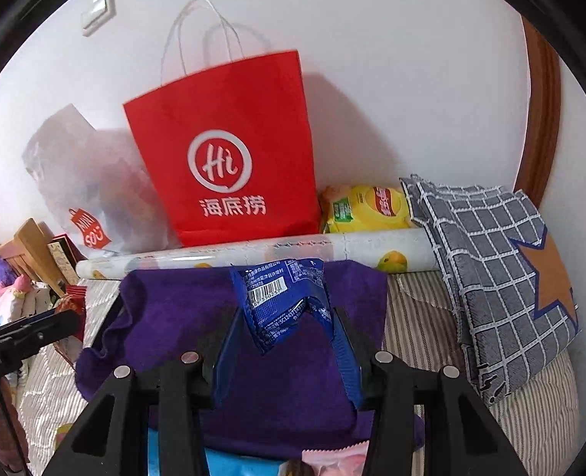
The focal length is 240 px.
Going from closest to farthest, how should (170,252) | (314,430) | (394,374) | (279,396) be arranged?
(394,374), (314,430), (279,396), (170,252)

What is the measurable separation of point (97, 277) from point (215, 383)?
1.430 ft

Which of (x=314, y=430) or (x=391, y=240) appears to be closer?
(x=314, y=430)

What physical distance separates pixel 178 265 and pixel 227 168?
14.8cm

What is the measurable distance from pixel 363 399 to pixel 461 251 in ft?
0.729

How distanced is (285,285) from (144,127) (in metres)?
0.276

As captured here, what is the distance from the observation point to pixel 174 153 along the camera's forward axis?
26.1 cm

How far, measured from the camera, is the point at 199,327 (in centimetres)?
25.6

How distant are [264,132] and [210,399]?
0.244 meters

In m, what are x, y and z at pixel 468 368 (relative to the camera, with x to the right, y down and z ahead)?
(0.183, 0.129, 0.164)

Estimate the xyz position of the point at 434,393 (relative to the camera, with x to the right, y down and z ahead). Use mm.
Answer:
(51, 54, 59)

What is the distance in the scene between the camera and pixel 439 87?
0.865 feet

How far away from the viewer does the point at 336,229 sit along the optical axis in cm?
32.4

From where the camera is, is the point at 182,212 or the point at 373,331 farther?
the point at 182,212

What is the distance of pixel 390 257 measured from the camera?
0.273 meters

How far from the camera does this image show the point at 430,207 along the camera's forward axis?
0.821 ft

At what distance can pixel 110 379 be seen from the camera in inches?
2.00

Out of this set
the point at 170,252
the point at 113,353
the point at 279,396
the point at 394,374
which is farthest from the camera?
the point at 170,252

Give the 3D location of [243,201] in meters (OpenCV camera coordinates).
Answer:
(-0.063, -0.048, 0.300)

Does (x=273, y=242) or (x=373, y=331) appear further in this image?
(x=273, y=242)

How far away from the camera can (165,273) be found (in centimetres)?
30.0

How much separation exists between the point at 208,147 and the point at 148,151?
92 mm

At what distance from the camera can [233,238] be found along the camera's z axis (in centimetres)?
34.0
